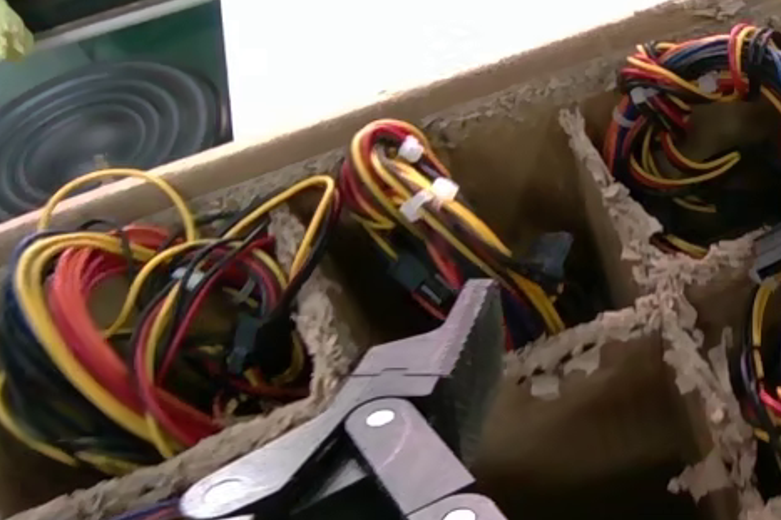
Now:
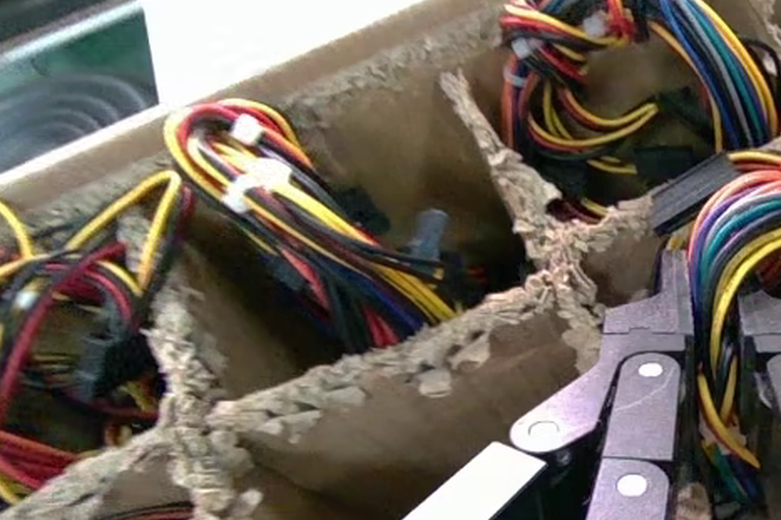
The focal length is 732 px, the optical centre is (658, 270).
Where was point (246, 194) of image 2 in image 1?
[422, 206]
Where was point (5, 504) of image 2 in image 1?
[164, 457]
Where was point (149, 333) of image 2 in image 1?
[297, 318]
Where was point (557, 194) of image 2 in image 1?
[659, 228]
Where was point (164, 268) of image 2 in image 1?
[314, 261]
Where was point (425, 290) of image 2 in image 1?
[548, 301]
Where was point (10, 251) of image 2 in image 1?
[176, 234]
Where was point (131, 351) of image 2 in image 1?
[269, 333]
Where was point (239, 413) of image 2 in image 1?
hidden
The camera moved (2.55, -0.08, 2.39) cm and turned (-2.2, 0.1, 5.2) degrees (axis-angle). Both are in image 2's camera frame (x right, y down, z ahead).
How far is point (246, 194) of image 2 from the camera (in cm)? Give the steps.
Match in image 1: (422, 206)
Lens distortion: small
Corrected for the turn = (422, 206) rotated by (2.2, -0.1, -5.2) degrees = (414, 199)
Parallax in x = 414 - 246 = 168 px
Pixels from centre = 414 - 658 = -244 px
Depth = (focal length * move right - pixels from centre * move ahead) / parallax = (732 * 2.55 - (-244) * 2.39) / 168 = (1866.6 - (-583.16)) / 168 = 2449.76 / 168 = 14.6 cm
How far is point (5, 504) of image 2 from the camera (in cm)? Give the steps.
Match in image 1: (164, 457)
Lens distortion: too large to triangulate
Estimated depth ~ 17.2 cm
